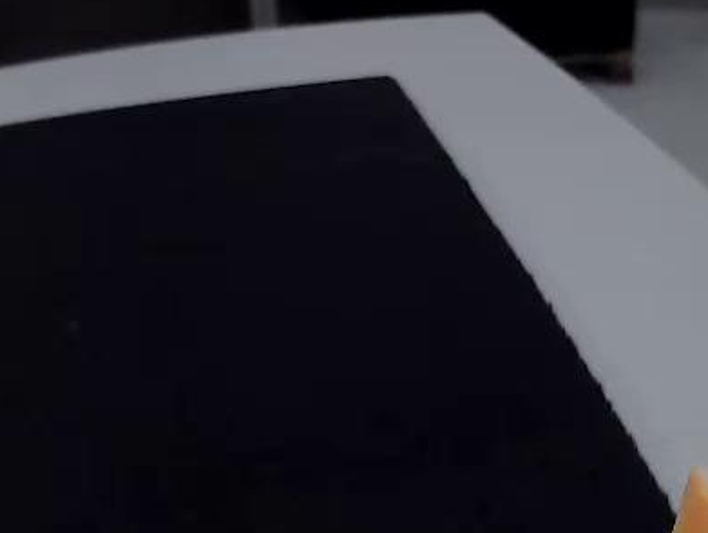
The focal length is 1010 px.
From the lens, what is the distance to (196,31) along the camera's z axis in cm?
159.6

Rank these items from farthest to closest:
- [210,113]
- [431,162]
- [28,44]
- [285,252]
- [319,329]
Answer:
[28,44]
[210,113]
[431,162]
[285,252]
[319,329]

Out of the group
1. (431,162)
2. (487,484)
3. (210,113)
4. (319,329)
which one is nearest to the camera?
(487,484)

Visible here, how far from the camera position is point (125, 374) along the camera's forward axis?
48.0 centimetres

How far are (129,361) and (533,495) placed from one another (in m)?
0.214

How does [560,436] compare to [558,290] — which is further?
[558,290]

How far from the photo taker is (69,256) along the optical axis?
596mm

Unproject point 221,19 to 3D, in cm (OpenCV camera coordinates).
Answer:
(-21.3, -41.0, 159.2)

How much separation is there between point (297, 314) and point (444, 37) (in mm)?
609

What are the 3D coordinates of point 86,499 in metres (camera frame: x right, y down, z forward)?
(-0.111, 0.096, 0.397)

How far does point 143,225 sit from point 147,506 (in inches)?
10.70

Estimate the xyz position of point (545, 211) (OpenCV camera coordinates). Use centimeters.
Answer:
(12.7, -3.8, 65.3)

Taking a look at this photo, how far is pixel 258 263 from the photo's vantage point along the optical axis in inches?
22.64

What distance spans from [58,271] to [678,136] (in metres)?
2.713

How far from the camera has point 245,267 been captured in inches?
22.55

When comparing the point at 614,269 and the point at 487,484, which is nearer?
the point at 487,484

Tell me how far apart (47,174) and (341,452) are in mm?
402

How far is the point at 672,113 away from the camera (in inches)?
125.16

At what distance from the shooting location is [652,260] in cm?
59.3

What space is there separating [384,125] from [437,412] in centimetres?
37.0

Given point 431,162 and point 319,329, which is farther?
point 431,162

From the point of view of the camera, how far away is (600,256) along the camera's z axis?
23.45 inches

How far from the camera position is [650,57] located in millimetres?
3771
